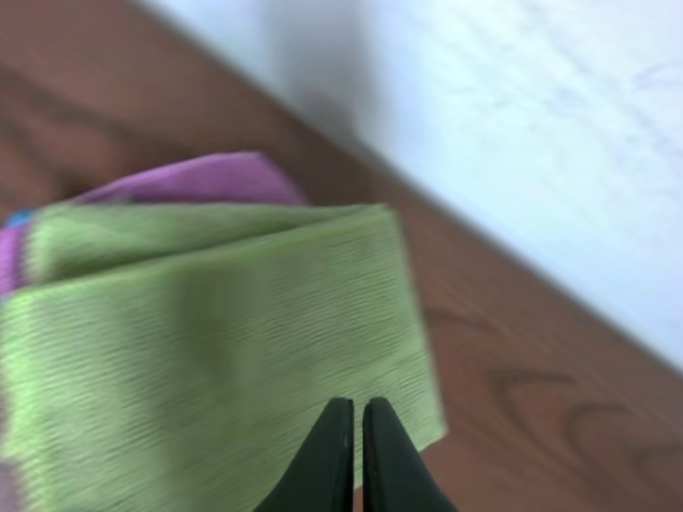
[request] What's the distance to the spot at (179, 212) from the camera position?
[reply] ~7.0 inches
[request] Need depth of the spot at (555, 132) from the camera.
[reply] ~12.0 inches
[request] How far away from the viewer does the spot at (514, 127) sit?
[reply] ~12.3 inches
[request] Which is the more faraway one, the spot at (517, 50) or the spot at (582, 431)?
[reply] The spot at (582, 431)
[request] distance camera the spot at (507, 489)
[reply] ~14.6 inches
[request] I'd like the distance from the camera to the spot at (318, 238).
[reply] ~7.5 inches
